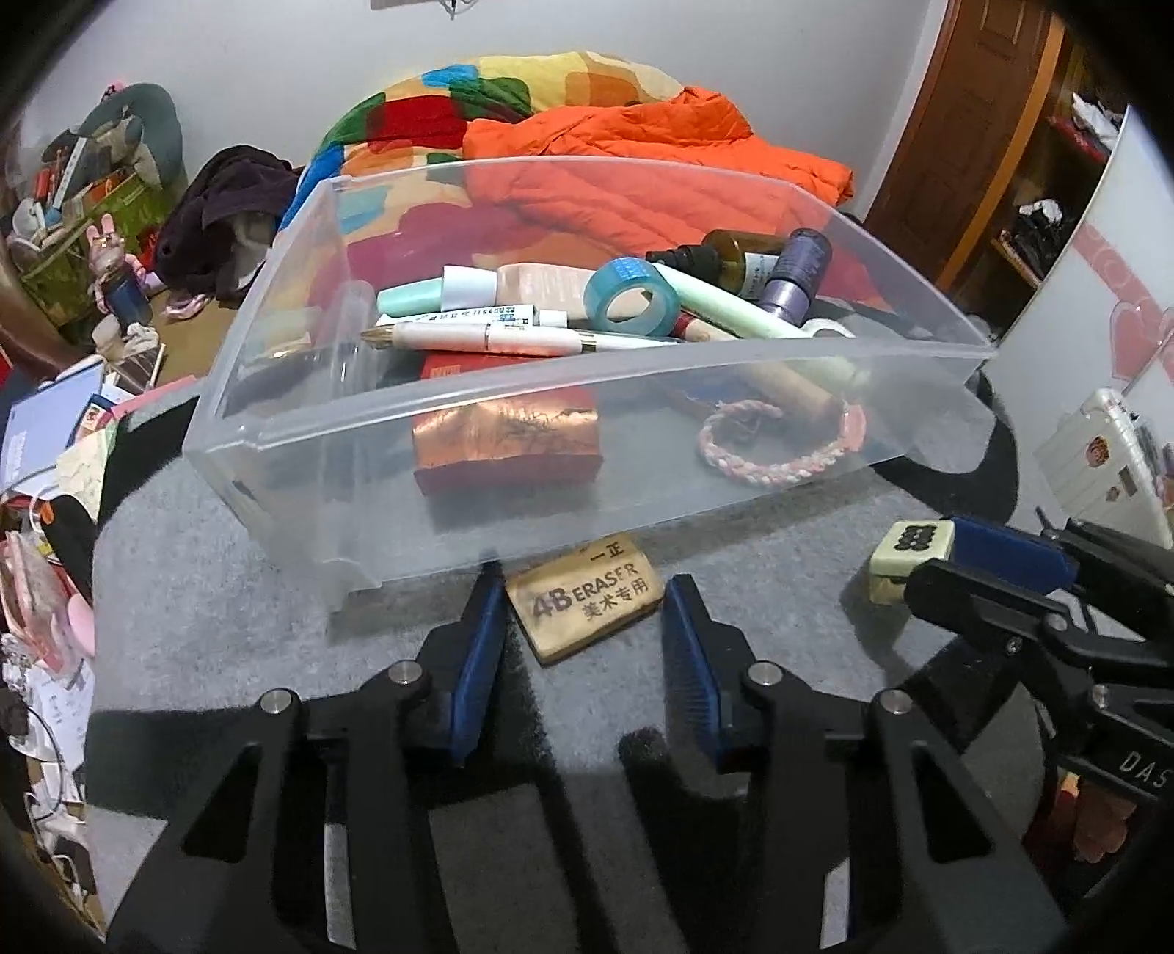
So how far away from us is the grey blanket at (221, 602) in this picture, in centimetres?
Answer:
10.6 cm
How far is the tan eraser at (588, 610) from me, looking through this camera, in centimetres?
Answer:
11.7 cm
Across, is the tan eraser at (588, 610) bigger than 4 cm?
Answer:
No
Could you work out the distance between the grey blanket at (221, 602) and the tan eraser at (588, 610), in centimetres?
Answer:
11.9 cm
